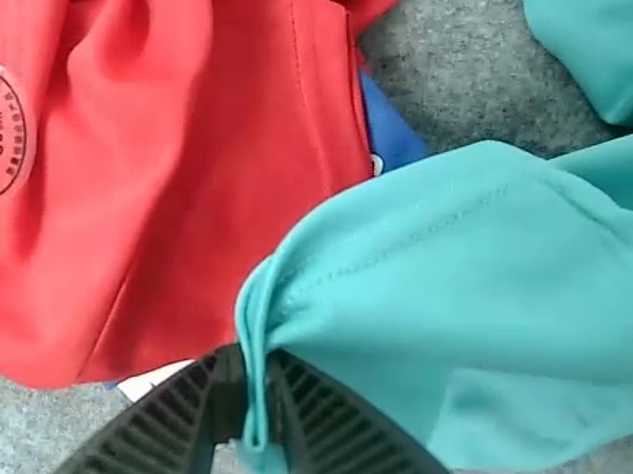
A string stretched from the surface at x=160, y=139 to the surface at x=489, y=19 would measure 14.9 centimetres.
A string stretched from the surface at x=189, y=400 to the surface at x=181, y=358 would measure 6.1 centimetres.
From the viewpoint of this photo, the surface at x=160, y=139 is 15.0 centimetres away.
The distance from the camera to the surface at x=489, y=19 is 24.1 centimetres.
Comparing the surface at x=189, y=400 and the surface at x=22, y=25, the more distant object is the surface at x=22, y=25.
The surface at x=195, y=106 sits 15.1 centimetres from the camera.
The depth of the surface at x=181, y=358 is 17.1 centimetres.
